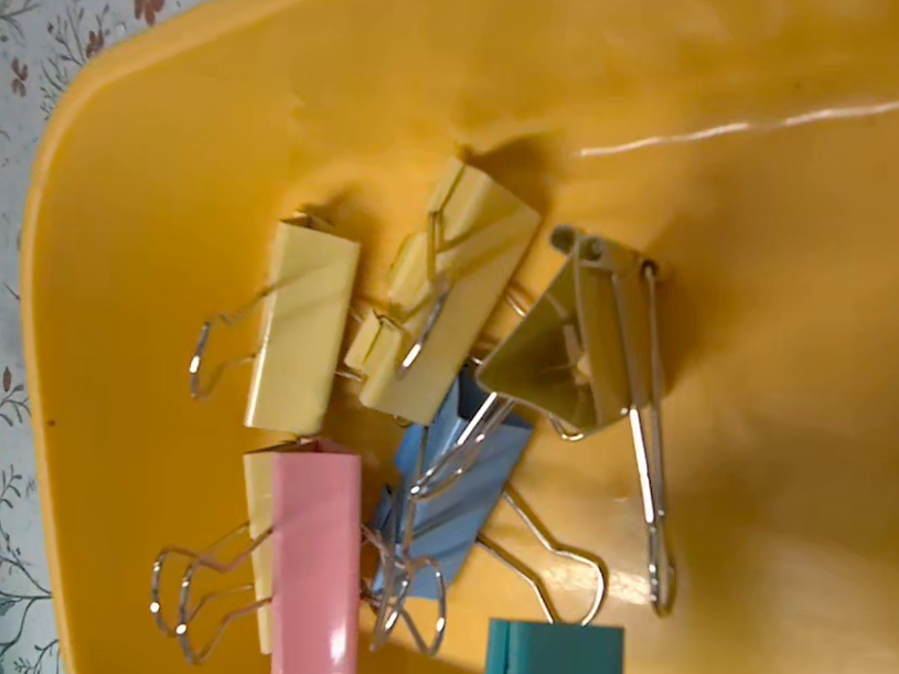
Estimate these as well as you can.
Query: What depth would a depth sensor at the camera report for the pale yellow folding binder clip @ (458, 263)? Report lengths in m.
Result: 0.158 meters
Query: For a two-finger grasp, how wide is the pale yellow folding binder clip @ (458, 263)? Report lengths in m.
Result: 0.025 meters
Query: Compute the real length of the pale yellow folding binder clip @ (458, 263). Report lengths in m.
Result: 0.052 meters
